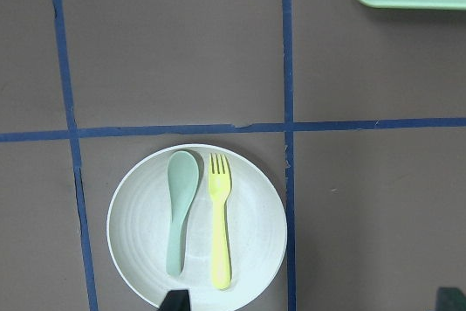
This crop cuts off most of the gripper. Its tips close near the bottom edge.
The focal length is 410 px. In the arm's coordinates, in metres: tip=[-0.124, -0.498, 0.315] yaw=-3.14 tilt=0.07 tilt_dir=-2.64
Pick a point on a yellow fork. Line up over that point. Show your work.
Yellow fork: at (222, 233)
Going straight down, the gripper lands at: (283, 186)
Gap right in the image ≈ -0.071 m
Gap up in the image ≈ -0.052 m
Image right, in the arm's axes = (cos(yaw), sin(yaw)) = (cos(-3.14), sin(-3.14)) = (-1.000, -0.002)
Image up, in the arm's axes = (-sin(yaw), cos(yaw)) = (0.002, -1.000)
Move = gap right × image right + gap up × image up = -0.071 × (-1.000, -0.002) + (-0.052) × (0.002, -1.000) = (0.071, 0.052) m
Target = tip + move = (-0.124, -0.498) + (0.071, 0.052) = (-0.053, -0.446) m
Distance to move = √(0.071² + 0.052²) = 0.088 m
Lined up before moving (within 0.02 m)? 0.088 ≥ 0.02, so no
